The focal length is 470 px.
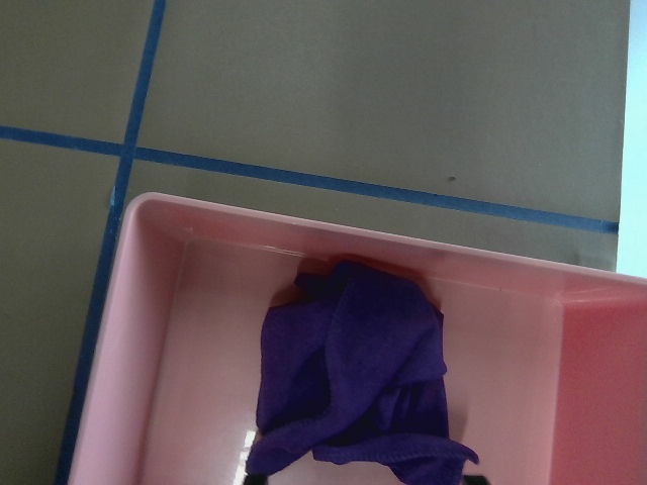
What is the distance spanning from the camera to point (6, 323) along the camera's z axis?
350 millimetres

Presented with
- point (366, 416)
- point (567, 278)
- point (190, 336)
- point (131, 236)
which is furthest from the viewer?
point (190, 336)

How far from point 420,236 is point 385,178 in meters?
0.055

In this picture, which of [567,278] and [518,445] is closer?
[567,278]

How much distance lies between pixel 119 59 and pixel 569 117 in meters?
0.379

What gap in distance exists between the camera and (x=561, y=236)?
1.261 ft

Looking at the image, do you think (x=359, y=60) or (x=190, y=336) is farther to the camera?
(x=359, y=60)

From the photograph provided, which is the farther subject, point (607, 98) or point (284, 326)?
point (607, 98)

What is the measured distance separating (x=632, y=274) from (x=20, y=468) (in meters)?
0.497

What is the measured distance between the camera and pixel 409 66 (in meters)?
0.395

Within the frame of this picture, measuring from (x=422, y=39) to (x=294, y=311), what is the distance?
0.834 ft

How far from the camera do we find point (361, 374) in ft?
1.046

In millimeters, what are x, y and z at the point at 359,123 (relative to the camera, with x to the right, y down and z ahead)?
(29, -97, 386)

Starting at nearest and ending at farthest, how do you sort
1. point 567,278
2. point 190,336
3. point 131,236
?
1. point 131,236
2. point 567,278
3. point 190,336

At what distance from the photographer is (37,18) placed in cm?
38.1

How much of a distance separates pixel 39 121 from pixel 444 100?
1.078ft

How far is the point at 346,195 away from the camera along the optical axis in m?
0.378

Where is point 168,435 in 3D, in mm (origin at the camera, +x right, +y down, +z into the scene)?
(-115, 144, 345)

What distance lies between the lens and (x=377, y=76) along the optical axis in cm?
39.2

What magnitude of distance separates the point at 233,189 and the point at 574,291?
0.265 metres

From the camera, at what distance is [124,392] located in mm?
289

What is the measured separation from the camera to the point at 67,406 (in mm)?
345

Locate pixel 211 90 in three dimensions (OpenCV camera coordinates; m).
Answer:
(-0.092, -0.123, 0.383)
